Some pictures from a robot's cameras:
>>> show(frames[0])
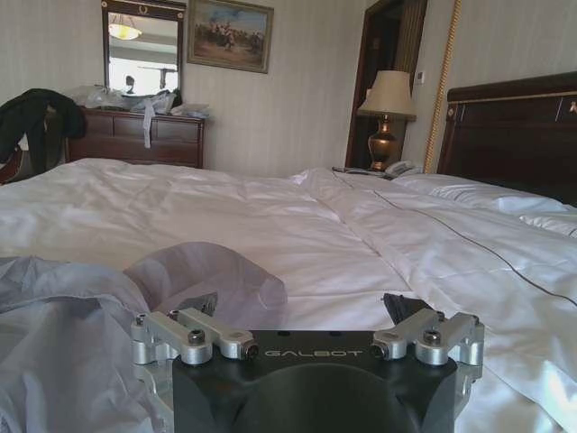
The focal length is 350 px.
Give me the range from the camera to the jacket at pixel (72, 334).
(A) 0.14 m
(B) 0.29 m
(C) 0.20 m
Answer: B
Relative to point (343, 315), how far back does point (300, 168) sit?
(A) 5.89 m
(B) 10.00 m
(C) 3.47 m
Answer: C
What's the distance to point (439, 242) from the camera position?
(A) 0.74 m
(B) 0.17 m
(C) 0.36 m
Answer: A
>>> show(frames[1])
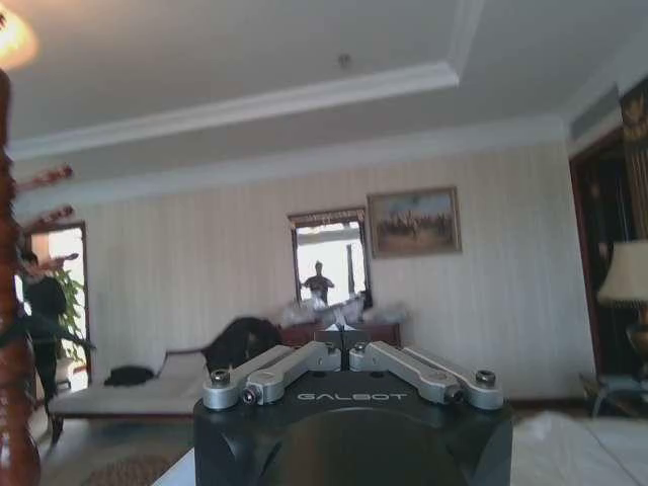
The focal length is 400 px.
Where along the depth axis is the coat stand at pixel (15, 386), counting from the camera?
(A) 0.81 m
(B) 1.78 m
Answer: A
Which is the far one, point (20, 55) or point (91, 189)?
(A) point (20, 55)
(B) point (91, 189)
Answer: B
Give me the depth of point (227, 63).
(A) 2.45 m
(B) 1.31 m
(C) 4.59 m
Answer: A
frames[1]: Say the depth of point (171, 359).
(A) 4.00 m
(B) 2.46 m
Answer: A
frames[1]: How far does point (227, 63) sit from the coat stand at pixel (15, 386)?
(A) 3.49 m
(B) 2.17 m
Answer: B
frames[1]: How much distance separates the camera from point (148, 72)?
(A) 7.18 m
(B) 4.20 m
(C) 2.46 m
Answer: C
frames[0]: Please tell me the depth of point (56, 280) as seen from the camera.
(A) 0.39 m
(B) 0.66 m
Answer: A
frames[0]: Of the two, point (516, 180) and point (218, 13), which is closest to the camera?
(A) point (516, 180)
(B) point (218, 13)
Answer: A
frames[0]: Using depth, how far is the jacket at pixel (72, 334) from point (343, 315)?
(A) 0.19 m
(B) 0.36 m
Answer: B
